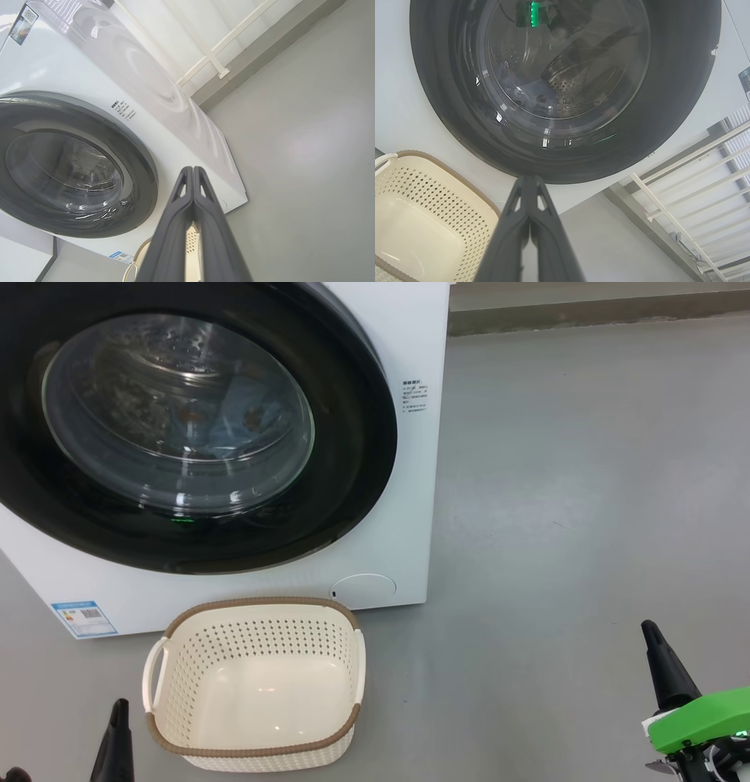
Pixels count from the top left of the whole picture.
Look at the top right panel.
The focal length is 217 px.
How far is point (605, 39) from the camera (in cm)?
36.1
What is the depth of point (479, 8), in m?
0.344
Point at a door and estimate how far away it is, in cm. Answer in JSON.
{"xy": [686, 76], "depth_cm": 33.8}
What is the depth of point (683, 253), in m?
2.068
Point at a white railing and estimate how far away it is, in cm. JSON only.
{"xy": [728, 184], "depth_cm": 173.9}
